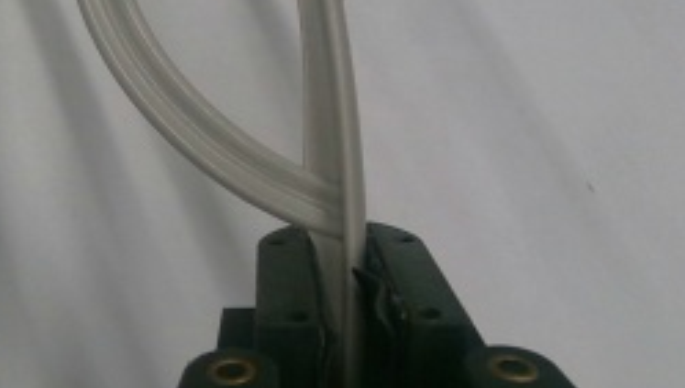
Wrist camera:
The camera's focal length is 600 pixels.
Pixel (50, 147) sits 161 mm from the camera.
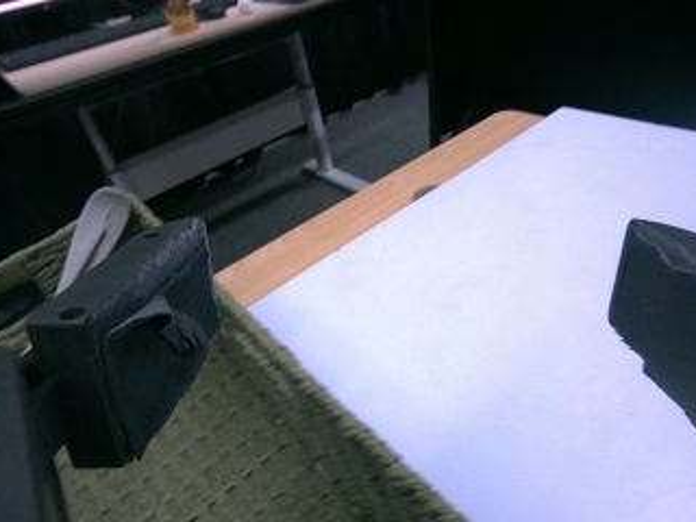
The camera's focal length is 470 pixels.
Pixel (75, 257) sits 347 mm from the camera.
